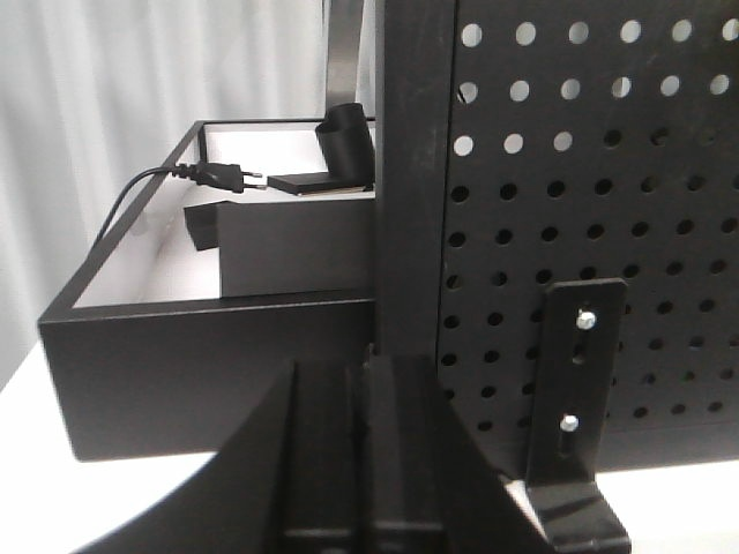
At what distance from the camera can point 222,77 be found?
848 millimetres

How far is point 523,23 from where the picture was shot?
0.162 metres

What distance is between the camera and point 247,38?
82.9 cm

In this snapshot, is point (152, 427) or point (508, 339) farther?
point (152, 427)

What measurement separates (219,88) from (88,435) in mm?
699

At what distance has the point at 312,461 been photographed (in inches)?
3.10

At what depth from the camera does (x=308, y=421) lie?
0.088 m

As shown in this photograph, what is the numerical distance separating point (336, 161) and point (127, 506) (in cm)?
38.1

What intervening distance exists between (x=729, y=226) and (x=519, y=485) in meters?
0.125

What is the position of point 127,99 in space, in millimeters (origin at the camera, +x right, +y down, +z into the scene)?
(-341, -228, 849)

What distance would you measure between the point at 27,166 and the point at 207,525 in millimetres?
926

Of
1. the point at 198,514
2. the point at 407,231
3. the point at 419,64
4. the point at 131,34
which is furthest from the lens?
the point at 131,34

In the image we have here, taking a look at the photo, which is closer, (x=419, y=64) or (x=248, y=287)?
(x=419, y=64)

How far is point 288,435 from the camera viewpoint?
0.082 metres

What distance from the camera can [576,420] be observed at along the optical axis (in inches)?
8.63

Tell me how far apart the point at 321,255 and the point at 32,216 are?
78.8cm

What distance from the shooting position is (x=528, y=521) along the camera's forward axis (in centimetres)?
6.7

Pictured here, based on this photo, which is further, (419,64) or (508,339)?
(508,339)

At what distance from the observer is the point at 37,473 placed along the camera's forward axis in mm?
240

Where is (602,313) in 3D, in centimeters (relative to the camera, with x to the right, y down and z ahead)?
(8.7, 2.2, 20.2)

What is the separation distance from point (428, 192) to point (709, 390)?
146 millimetres

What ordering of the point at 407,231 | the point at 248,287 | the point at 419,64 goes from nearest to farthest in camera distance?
the point at 419,64 < the point at 407,231 < the point at 248,287

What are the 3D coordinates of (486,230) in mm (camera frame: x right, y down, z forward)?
(43, -7, 187)
